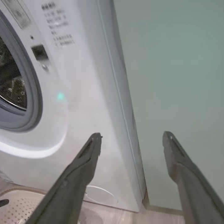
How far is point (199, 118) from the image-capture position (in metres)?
0.203

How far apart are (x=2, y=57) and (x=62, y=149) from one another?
456mm

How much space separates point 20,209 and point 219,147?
0.597 metres

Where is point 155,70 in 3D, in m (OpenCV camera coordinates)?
(0.054, -0.052, 0.187)

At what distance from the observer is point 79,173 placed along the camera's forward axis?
0.075m

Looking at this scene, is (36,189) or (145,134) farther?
(36,189)

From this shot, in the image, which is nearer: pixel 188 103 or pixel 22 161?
pixel 188 103

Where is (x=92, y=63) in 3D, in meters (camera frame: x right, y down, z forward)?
(-0.026, -0.065, 0.209)

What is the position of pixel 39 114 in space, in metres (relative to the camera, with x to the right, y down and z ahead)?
(-0.157, 0.005, 0.350)

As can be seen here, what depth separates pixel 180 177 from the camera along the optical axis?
73mm

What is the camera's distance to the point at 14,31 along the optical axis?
25.0 cm

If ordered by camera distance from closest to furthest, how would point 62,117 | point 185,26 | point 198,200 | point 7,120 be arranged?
point 198,200 < point 185,26 < point 62,117 < point 7,120

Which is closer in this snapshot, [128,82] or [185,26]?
[185,26]

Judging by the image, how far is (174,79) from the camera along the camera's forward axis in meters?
0.185

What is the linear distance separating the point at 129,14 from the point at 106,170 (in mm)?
307

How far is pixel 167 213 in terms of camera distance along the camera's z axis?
44.0 cm

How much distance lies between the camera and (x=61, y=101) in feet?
0.966

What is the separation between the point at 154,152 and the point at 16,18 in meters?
0.305

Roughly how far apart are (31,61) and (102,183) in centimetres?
31.8

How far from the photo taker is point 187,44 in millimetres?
158

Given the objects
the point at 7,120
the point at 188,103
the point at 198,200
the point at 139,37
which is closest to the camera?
the point at 198,200

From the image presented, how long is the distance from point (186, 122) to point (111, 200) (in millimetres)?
352

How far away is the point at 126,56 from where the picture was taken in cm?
19.0
